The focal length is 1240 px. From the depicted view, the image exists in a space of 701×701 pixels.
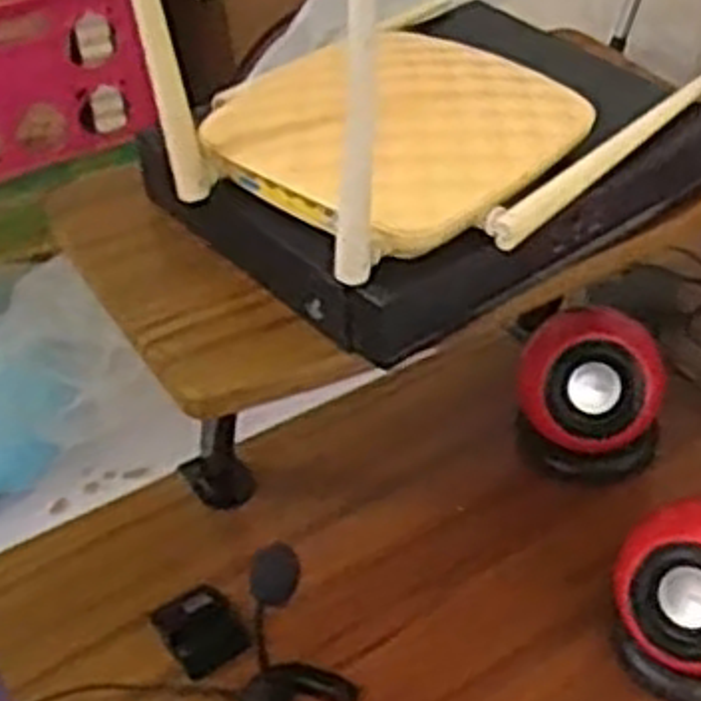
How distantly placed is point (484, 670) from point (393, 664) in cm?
5.6

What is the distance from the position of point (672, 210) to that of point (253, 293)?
0.244m

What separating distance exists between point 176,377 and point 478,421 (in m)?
0.346

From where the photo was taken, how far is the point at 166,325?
65.1 centimetres

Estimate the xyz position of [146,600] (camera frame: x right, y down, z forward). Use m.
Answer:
(-0.126, 0.156, 0.812)

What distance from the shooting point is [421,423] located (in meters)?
0.912

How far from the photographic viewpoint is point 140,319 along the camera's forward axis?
2.175ft

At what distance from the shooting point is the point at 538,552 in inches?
32.59

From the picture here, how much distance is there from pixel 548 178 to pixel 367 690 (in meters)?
0.332

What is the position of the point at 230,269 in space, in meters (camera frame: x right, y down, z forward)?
(-0.063, -0.043, 0.672)

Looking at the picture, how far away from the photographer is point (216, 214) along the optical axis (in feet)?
2.223

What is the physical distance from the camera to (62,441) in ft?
3.581

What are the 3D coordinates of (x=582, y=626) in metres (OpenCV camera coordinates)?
(0.147, 0.174, 0.783)

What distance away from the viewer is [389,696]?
0.752 metres

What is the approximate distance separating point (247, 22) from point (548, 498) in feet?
2.018

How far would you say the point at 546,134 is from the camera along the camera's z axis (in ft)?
2.042

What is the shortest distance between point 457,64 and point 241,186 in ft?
0.436

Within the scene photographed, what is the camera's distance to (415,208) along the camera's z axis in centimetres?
59.5
